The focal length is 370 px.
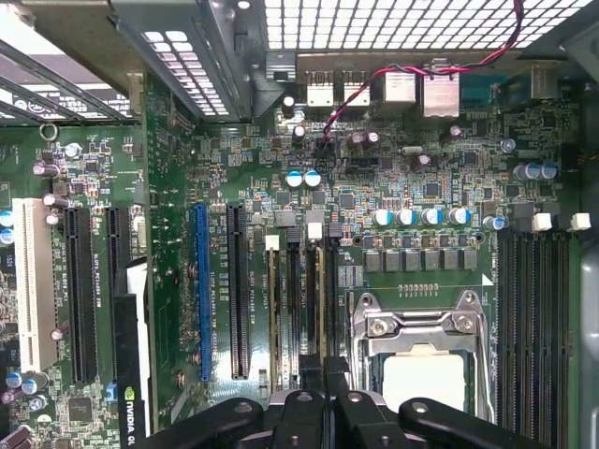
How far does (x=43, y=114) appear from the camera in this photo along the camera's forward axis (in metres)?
0.175

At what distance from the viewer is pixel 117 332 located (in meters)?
0.126

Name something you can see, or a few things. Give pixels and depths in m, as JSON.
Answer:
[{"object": "processor socket", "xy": [423, 369], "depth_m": 0.193}]

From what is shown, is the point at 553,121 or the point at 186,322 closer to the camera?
the point at 186,322

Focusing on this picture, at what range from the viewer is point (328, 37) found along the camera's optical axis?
146 mm

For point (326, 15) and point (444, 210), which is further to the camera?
point (444, 210)

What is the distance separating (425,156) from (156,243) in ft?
0.439

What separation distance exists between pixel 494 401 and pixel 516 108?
0.158 meters

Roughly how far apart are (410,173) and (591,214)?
0.099 meters

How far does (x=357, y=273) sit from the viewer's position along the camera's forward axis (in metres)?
0.198

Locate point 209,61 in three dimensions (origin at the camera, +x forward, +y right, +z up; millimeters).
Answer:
(118, -28, 54)

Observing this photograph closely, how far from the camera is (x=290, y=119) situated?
0.194 m

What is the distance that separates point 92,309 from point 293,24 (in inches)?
6.62

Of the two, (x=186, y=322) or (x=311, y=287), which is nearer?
(x=186, y=322)

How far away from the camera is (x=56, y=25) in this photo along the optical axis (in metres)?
0.092

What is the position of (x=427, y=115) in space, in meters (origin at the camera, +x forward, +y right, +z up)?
(0.167, 0.058, 0.052)

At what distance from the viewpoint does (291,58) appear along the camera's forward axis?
0.531 ft

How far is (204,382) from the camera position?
0.191 metres
